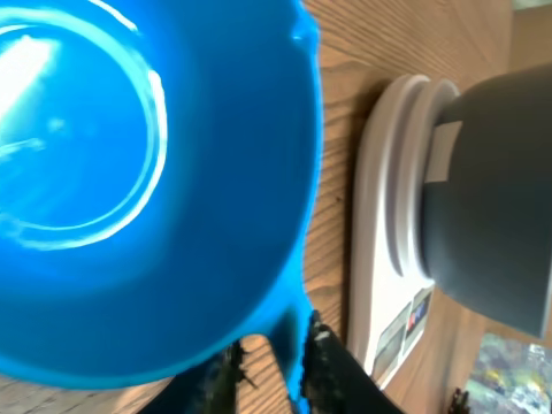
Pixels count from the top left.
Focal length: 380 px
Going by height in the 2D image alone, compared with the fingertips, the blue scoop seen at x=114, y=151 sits higher.
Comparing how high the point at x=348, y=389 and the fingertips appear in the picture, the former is lower.
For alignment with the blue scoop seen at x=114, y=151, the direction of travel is left.
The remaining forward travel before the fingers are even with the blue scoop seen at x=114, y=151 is 0.03 metres.
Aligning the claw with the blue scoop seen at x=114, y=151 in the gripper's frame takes 0.05 metres left and 0.04 metres up.
